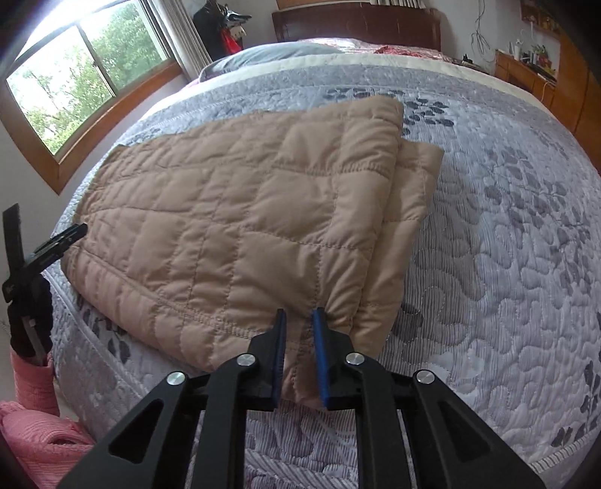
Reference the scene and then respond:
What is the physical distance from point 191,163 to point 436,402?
227 mm

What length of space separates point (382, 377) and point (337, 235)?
7.5 centimetres

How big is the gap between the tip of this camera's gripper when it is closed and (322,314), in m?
0.025

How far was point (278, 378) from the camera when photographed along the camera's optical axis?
0.072m

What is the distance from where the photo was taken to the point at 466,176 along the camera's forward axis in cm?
17.3

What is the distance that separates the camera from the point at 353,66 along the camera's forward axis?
1.191 ft

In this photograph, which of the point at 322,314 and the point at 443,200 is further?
the point at 443,200

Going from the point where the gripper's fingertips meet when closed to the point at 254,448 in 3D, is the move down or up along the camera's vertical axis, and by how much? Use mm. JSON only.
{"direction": "down", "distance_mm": 96}

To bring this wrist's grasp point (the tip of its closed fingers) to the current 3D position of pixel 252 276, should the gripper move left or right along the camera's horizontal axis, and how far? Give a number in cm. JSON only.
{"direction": "left", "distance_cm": 2.7}

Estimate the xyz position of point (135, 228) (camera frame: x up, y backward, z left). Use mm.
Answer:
(22, -156, 138)

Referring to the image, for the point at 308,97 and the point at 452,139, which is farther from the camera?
the point at 308,97

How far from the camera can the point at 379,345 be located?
0.111 meters

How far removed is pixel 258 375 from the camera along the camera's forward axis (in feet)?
0.236

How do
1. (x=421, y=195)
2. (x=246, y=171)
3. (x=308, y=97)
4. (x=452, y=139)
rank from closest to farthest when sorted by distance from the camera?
(x=421, y=195) < (x=246, y=171) < (x=452, y=139) < (x=308, y=97)

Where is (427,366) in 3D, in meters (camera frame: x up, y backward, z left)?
(-0.072, -0.119, -0.083)

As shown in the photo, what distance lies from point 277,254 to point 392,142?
0.111 meters

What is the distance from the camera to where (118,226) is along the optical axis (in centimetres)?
16.6

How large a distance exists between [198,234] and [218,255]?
0.023 metres

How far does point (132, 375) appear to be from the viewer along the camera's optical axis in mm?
148

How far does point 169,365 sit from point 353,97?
394mm

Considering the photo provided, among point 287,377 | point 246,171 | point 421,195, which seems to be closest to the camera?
point 287,377

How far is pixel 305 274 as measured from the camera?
11.8 cm

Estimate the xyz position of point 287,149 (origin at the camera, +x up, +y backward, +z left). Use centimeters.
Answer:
(7.7, -15.6, 1.0)

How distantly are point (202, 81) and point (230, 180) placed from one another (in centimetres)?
110.5

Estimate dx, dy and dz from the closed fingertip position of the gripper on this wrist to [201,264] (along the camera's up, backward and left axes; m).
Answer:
(0.031, 0.000, 0.061)

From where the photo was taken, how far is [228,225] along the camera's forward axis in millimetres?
134

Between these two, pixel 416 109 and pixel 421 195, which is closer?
pixel 421 195
